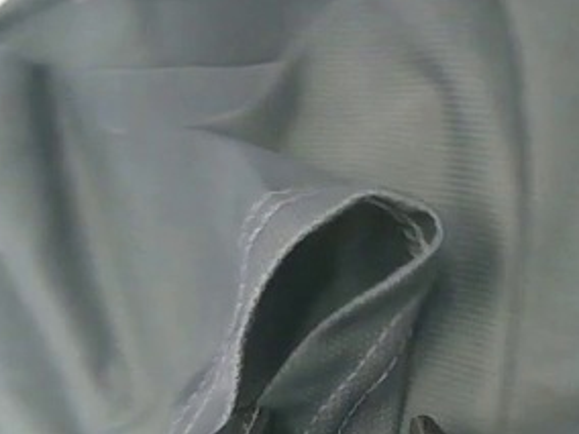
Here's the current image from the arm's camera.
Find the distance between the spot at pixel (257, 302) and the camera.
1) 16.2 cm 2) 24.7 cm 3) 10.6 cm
1
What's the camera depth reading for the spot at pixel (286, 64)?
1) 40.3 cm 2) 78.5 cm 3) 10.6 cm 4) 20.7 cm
4
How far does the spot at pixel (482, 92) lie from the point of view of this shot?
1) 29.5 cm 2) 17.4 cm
2
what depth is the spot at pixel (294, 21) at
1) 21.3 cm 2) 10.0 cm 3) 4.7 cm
1
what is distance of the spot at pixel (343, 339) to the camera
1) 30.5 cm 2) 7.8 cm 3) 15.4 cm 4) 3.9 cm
3
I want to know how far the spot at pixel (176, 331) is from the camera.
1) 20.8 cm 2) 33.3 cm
1
